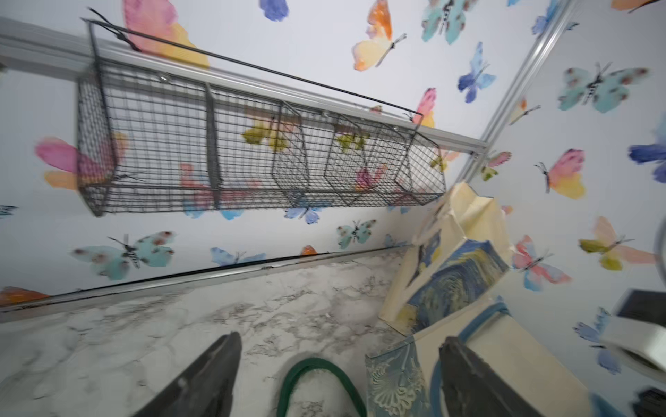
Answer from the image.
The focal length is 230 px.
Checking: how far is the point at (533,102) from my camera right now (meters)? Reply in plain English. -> The distance from the camera to the point at (533,102) is 0.673 meters.
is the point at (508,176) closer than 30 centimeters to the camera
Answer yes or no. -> no
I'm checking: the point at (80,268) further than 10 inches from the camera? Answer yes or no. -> yes
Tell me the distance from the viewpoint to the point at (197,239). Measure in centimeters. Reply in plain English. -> The depth of the point at (197,239) is 50.8 centimeters.
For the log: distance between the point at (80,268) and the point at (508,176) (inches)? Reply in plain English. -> Taking depth into account, the point at (80,268) and the point at (508,176) are 42.1 inches apart.
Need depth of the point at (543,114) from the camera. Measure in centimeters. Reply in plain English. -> The point at (543,114) has a depth from the camera of 65.5 centimeters.
